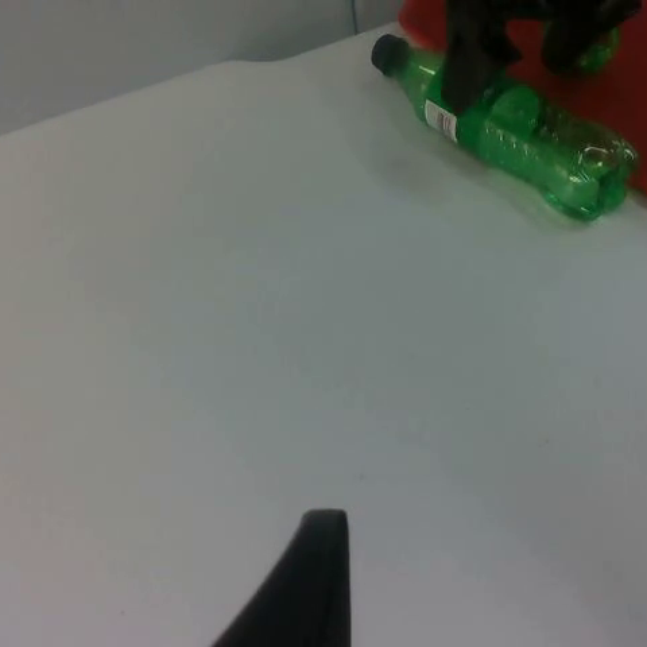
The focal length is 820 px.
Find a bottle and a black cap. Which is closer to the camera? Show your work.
Bottle: at (519, 134), depth ≈ 56.7 cm
Black cap: at (390, 50), depth ≈ 66.1 cm
Compare the depths: 56.7 < 66.1
Closer to the camera: bottle
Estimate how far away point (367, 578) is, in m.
0.414
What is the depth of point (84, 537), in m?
0.442
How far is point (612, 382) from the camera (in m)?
0.479
